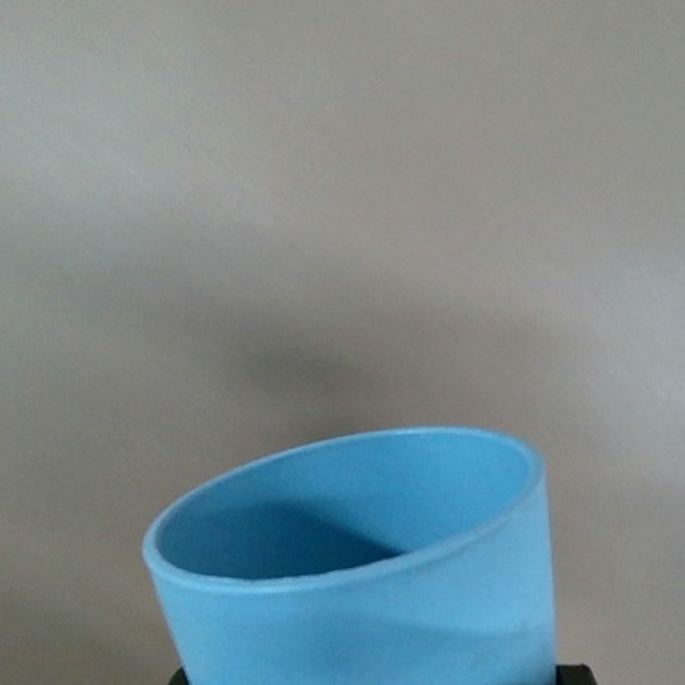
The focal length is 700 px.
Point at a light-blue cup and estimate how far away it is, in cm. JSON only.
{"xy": [353, 585], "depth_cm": 10.8}
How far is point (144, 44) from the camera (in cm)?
27.0
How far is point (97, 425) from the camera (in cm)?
29.4
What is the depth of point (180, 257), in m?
0.280
